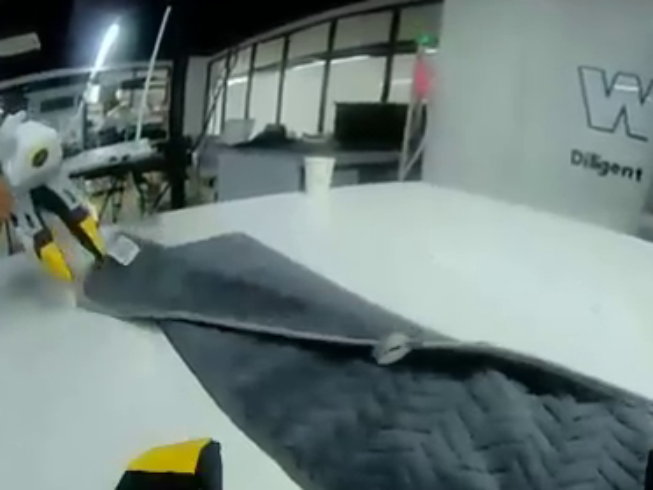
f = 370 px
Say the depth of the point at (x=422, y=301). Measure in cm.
35.5 cm

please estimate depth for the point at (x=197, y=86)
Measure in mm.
6397 mm

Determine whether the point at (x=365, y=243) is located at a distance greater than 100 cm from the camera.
no

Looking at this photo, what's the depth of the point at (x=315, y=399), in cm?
20.8 cm

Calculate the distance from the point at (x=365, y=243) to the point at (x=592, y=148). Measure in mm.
2343 mm

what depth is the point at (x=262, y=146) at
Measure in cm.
264.4 cm

